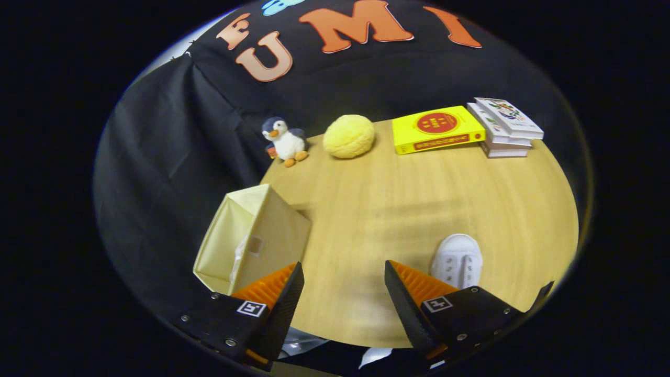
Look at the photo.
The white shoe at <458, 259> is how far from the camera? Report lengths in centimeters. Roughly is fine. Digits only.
21

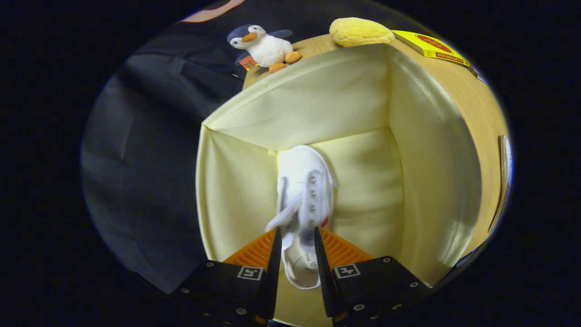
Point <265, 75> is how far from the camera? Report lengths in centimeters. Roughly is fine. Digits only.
36

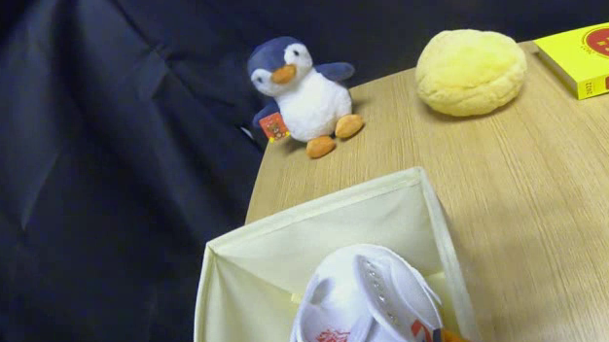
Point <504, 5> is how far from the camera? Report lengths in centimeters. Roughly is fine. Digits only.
47

